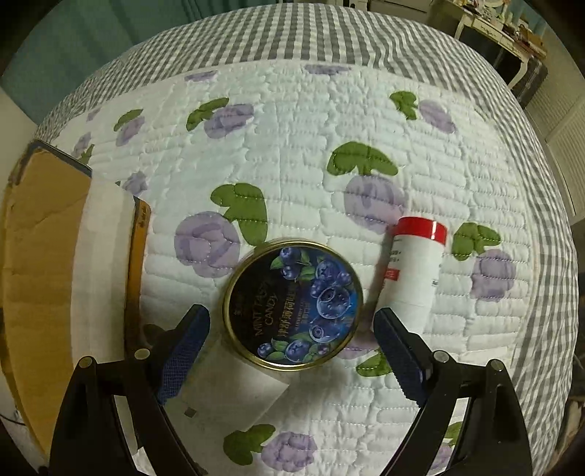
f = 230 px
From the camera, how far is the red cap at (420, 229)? Around 11.4 cm.
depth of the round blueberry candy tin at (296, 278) Around 12.3 cm.
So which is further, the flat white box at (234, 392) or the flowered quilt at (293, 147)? The flowered quilt.
